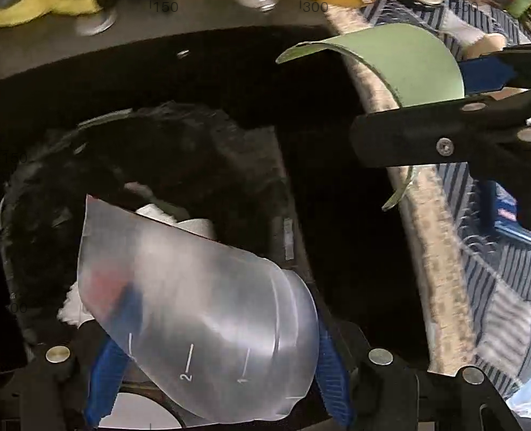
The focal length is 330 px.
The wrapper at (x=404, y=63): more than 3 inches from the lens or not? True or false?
true
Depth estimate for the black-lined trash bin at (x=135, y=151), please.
12 inches
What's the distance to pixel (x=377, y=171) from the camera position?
10 inches
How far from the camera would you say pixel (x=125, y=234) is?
3 inches
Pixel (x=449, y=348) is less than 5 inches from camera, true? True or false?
false
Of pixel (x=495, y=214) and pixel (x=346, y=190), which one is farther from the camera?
pixel (x=346, y=190)
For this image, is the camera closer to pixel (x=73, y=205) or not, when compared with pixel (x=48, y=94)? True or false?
false
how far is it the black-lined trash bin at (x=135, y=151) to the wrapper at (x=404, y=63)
10 inches
